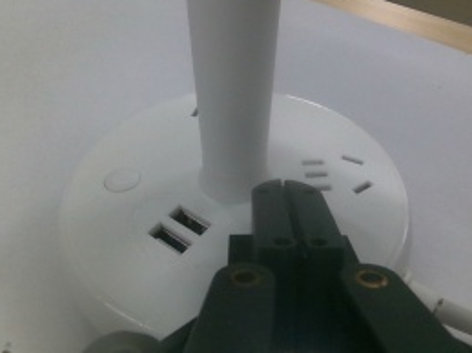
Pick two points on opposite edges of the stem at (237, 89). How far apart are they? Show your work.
Real size ≈ 2.0 cm
Opposite edges: (195, 89), (272, 89)
Size in pixels = 272 − 195 = 77 px
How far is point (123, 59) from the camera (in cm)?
25.2
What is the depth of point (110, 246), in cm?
11.3
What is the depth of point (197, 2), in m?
0.082
